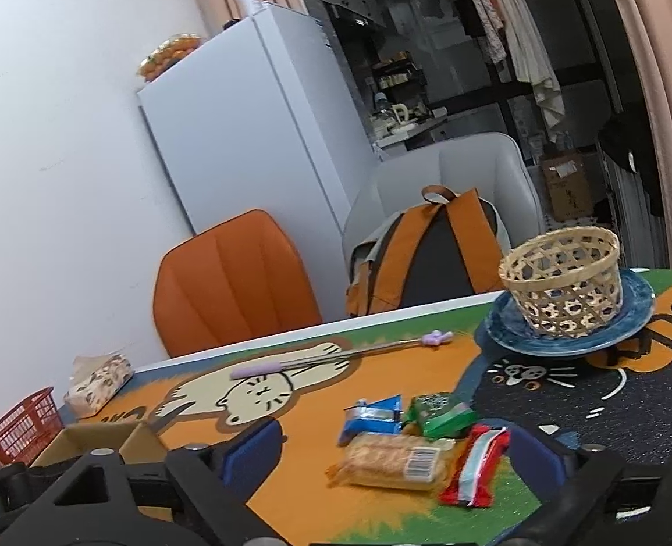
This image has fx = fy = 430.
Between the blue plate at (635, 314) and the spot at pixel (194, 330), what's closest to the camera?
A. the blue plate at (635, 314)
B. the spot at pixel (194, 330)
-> A
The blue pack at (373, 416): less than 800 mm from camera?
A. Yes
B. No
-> A
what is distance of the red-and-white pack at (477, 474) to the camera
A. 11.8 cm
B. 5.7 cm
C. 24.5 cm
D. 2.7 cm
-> C
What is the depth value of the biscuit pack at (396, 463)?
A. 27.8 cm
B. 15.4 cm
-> A
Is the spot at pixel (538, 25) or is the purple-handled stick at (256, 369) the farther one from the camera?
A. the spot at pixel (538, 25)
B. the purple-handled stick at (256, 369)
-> A
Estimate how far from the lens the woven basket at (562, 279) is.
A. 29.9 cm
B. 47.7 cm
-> A
